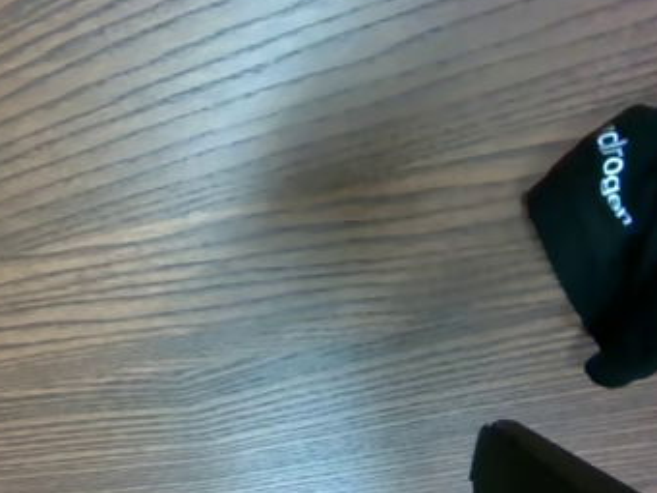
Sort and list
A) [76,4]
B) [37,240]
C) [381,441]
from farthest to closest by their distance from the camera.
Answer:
[381,441] > [37,240] > [76,4]

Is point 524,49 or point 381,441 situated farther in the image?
point 381,441

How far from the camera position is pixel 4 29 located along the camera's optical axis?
0.253 m

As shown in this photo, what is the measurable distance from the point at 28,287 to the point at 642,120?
0.271 m

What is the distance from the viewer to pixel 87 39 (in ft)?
0.835

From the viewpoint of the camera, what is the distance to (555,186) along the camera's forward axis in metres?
0.265

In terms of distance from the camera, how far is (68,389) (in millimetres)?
300

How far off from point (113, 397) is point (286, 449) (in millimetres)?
89

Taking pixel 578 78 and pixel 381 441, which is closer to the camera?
pixel 578 78

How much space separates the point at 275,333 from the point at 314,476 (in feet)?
0.250

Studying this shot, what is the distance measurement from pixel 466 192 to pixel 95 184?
16.2 cm

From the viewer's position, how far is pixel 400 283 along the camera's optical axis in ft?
0.936

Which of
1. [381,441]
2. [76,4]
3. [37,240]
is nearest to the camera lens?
[76,4]

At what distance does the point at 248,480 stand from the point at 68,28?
230mm

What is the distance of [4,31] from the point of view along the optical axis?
253mm

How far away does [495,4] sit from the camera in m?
0.255

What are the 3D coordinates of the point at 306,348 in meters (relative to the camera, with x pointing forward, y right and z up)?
(0.294, -0.011, -0.047)

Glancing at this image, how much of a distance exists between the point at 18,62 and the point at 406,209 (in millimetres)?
182

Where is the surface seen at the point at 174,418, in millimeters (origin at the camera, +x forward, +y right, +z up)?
(303, -76, -85)

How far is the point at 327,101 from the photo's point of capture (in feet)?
0.866

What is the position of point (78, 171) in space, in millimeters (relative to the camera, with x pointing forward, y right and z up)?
(270, -114, 34)

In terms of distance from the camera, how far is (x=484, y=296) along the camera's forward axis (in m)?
0.287

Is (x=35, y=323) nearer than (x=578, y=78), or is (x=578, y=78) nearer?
(x=578, y=78)
